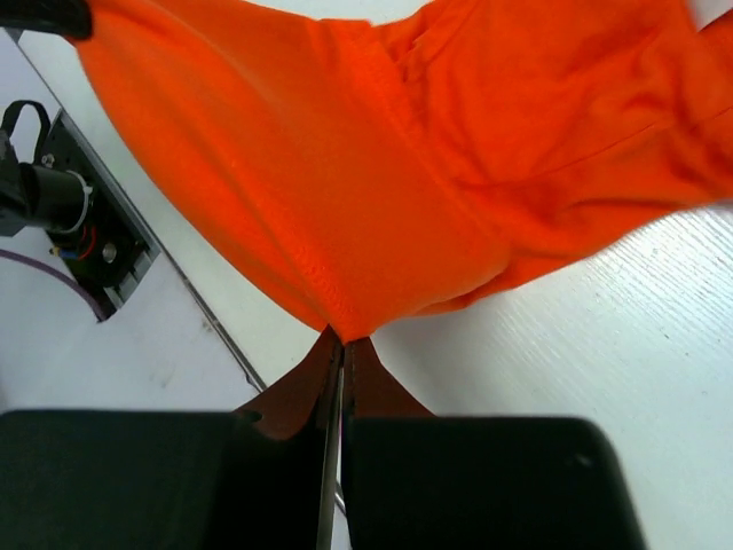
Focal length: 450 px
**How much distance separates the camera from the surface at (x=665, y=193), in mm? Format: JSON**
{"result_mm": 256}

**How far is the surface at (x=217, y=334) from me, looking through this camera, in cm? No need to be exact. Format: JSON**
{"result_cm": 41}

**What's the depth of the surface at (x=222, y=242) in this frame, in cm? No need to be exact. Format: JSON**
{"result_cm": 16}

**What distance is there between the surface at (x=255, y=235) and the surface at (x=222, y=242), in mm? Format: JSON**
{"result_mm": 19}

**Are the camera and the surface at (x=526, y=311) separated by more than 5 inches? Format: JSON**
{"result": true}

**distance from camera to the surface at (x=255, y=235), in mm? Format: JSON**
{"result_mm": 147}

